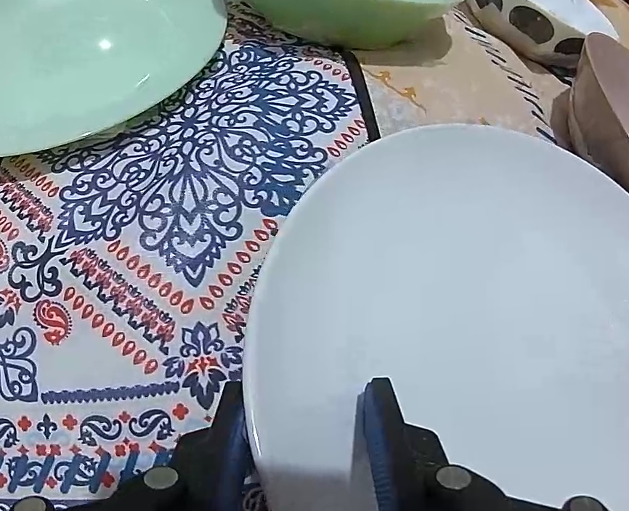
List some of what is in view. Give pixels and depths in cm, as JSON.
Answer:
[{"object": "white spotted bowl", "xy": [523, 2], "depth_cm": 23.7}, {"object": "green plate", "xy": [57, 49], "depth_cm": 19.7}, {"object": "large white plate", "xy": [472, 306], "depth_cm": 14.7}, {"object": "patchwork cloth", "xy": [136, 248], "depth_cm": 15.2}]

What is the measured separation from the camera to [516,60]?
0.835 ft

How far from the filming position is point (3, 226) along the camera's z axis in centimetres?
14.6

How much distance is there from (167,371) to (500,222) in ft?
0.433

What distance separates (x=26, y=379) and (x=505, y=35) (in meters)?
0.342

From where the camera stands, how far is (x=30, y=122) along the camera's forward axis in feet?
0.556

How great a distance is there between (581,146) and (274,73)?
15.9 centimetres

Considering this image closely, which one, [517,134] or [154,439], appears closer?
[154,439]

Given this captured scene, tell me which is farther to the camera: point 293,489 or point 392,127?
point 392,127

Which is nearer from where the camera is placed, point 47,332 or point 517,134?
point 47,332

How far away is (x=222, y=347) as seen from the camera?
0.461 ft

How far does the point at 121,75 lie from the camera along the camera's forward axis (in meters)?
0.193

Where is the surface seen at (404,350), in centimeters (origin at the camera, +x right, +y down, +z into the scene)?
(2.7, 2.9, 13.3)

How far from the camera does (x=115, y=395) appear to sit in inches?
5.12

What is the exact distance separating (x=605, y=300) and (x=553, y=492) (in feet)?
0.274

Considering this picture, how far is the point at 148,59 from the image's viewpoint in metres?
0.201

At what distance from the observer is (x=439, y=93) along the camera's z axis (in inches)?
8.12

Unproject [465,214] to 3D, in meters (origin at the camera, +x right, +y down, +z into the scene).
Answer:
(0.056, -0.016, 0.158)
